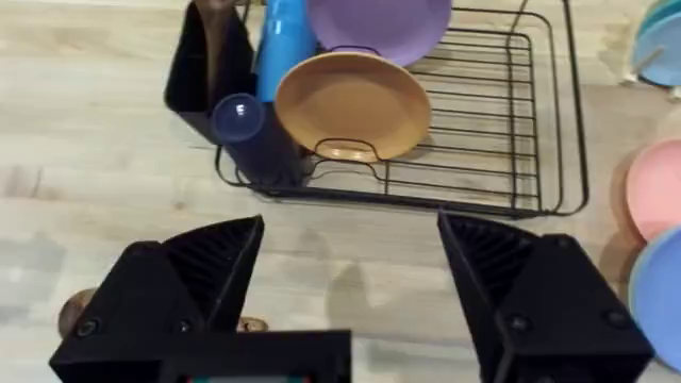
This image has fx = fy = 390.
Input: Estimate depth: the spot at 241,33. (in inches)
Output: roughly 19.5 in
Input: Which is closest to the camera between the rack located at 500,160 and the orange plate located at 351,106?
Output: the orange plate
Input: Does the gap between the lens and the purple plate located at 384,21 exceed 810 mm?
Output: no
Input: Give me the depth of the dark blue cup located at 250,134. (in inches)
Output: roughly 14.2 in
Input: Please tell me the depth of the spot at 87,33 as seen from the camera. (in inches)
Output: roughly 23.7 in
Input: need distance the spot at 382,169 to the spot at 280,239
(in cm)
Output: roughly 16.2 cm
